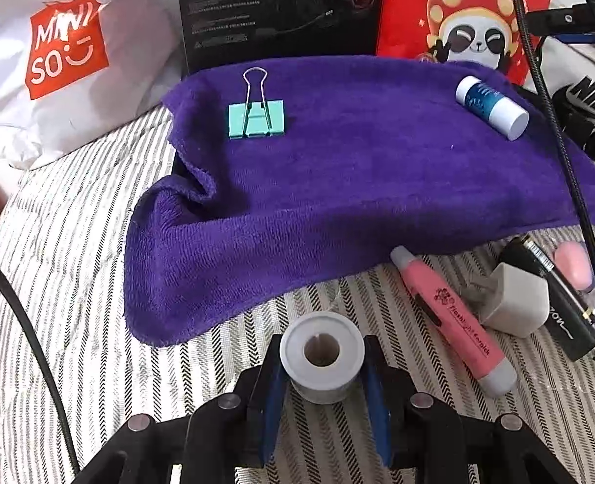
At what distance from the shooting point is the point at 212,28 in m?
0.24

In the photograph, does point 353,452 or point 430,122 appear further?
point 430,122

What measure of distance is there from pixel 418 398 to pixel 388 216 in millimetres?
77

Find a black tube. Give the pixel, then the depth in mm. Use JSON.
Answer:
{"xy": [557, 299], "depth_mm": 113}

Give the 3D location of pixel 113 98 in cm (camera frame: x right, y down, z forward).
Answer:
(-17.7, -13.9, 22.5)

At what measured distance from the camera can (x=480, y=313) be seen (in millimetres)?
125

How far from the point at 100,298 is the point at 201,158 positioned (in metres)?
0.10

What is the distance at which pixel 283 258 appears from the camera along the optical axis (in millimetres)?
128

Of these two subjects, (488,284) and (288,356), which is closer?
(288,356)

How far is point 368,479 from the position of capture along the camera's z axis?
0.09m

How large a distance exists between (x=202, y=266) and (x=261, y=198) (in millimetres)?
68

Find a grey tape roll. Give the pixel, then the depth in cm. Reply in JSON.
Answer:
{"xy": [321, 354], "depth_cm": 10.2}

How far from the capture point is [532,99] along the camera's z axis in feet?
0.94

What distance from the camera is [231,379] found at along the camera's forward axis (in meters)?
0.12

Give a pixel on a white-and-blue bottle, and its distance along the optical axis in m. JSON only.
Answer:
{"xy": [493, 107], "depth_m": 0.221}

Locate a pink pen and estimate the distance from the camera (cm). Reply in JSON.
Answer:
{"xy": [451, 317], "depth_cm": 11.8}

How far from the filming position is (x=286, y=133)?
216 mm

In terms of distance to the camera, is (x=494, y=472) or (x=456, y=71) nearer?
(x=494, y=472)

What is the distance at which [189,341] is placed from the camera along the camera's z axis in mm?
127

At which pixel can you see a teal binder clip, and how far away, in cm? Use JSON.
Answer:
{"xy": [257, 118], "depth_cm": 21.0}

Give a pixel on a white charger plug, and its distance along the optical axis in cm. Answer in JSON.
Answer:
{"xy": [515, 299], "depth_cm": 10.6}

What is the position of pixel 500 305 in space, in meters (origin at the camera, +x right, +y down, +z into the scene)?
(0.089, 0.027, 0.108)

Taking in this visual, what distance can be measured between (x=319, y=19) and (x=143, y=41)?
176 millimetres
